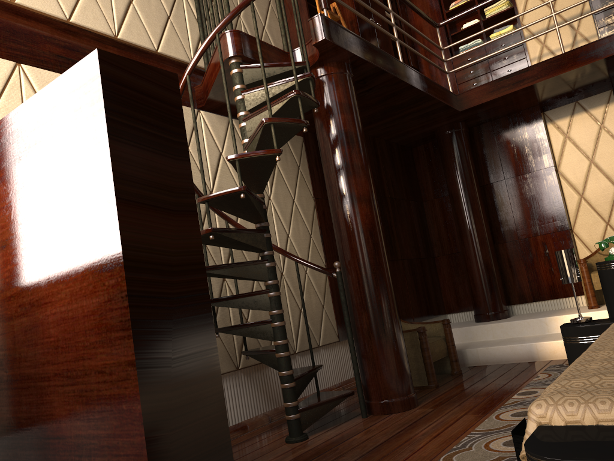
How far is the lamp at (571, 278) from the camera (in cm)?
284.1
